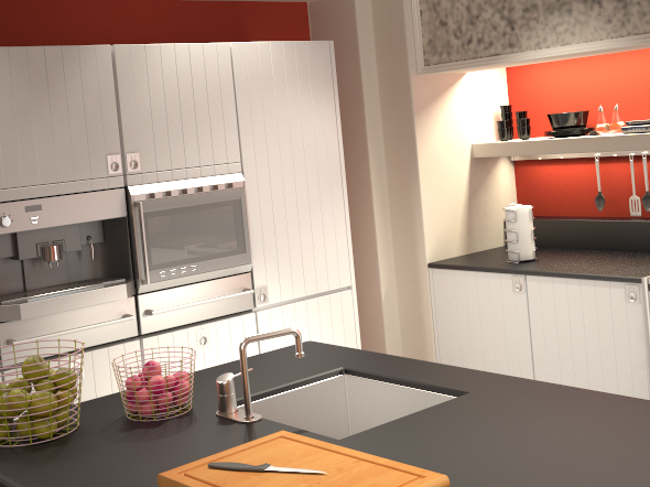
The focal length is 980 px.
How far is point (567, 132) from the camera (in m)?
5.470
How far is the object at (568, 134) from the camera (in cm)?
547.8
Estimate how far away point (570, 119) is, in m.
5.422
